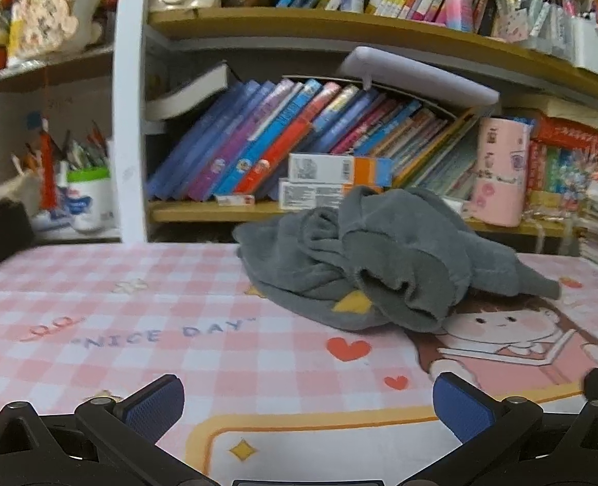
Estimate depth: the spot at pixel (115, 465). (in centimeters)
6.5 centimeters.
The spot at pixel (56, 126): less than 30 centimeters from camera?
No.
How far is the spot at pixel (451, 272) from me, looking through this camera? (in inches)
11.6 inches.
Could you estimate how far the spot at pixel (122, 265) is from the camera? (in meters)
0.424 meters.
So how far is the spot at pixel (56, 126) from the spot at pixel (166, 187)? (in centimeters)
41.0 centimeters.
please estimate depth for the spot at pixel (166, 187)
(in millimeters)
572 millimeters.
